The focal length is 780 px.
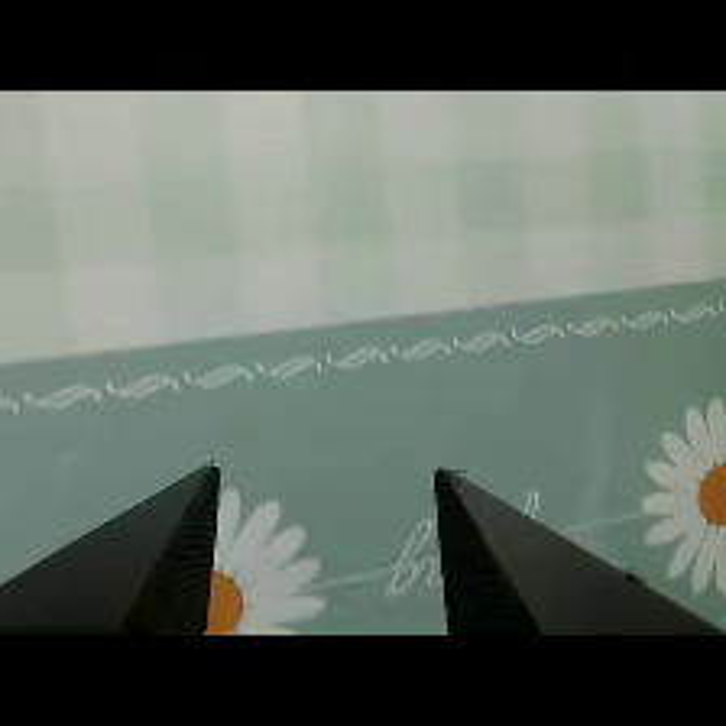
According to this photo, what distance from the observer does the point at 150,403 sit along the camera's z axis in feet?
1.171

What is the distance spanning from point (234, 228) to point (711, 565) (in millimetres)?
346

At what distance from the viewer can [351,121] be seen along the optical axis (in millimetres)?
379

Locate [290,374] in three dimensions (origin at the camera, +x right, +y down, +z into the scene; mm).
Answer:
(-23, -1, 378)

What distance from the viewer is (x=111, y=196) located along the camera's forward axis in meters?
0.346

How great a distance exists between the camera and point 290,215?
372 millimetres

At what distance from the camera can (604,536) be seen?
444 millimetres

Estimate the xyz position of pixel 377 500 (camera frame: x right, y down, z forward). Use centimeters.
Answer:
(2.0, 6.4, 39.7)

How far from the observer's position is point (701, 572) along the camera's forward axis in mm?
468

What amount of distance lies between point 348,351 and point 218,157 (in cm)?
11.1

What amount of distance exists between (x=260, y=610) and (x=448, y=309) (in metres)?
0.178

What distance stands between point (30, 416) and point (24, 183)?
0.101 meters

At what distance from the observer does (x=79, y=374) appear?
13.63 inches

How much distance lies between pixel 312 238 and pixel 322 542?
0.150 meters

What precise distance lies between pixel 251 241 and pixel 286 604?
0.581 feet

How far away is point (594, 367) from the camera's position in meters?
0.436

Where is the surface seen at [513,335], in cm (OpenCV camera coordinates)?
(9.4, -2.2, 41.8)

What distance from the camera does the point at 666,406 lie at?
454 mm
